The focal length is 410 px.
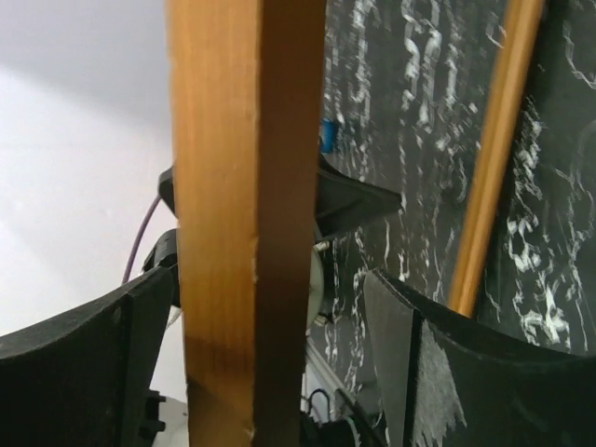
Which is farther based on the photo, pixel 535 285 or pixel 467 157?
pixel 467 157

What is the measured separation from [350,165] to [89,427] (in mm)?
599

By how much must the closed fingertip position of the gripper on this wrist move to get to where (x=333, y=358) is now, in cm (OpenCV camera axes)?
(8.0, 23.9, 62.4)

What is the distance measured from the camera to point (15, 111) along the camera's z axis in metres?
0.731

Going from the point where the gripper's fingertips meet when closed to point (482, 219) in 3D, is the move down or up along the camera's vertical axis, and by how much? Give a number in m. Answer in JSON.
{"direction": "up", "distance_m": 0.023}

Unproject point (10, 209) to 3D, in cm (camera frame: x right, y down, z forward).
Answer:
(-55.0, -2.8, 75.2)

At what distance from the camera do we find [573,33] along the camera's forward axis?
28.2 centimetres

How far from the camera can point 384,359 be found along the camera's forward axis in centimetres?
11.9

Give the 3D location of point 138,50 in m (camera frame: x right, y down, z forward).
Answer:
(-0.310, -0.335, 0.774)

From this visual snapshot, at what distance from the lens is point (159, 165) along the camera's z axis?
2.673 feet

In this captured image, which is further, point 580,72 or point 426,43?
point 426,43

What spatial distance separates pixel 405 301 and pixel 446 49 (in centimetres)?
38.2

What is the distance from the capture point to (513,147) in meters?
0.336

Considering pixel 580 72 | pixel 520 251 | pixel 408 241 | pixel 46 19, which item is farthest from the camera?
pixel 46 19

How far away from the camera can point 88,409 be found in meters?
0.082

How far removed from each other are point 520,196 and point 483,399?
0.314 metres

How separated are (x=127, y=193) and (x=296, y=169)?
788 millimetres

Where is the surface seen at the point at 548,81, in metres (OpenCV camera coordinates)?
(0.185, -0.105, 0.302)

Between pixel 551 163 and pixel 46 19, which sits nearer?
pixel 551 163

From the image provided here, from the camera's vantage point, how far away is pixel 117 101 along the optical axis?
777 millimetres

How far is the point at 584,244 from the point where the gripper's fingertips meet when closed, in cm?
24.7

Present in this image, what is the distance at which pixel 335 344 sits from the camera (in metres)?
0.762

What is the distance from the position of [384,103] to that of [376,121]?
29 millimetres

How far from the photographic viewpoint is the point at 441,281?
43.6cm

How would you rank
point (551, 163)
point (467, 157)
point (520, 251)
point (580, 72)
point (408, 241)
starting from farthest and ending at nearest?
point (408, 241)
point (467, 157)
point (520, 251)
point (551, 163)
point (580, 72)

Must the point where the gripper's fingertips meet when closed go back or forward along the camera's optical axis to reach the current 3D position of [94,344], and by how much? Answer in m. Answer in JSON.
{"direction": "back", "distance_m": 0.065}

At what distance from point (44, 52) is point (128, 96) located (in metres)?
0.162
